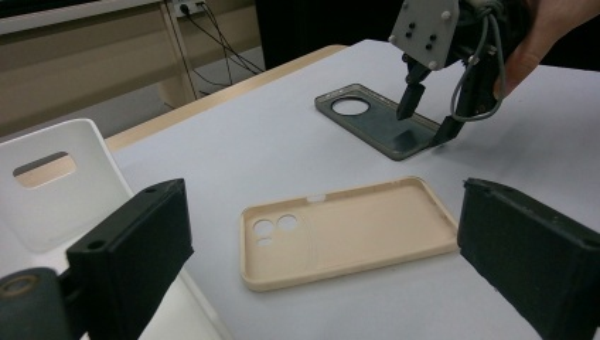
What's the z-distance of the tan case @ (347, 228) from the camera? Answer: 0.257m
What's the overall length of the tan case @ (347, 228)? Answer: 0.172m
